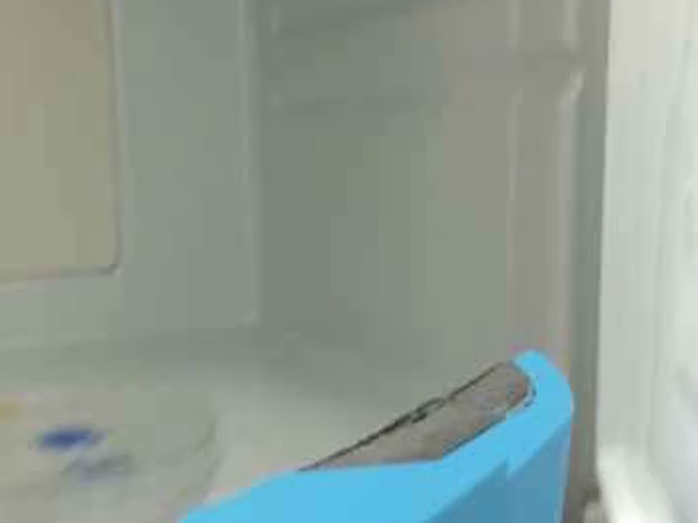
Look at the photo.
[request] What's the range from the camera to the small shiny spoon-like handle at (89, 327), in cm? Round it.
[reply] Can't see any small shiny spoon-like handle.
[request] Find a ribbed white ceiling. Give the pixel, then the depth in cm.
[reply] Not in frame.
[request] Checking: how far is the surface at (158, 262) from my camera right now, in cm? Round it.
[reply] 48
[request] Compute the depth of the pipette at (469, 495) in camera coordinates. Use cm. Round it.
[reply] No pipette in this image.
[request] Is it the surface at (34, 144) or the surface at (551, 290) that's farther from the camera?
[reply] surface at (34, 144)
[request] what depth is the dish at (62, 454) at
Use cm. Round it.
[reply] 28
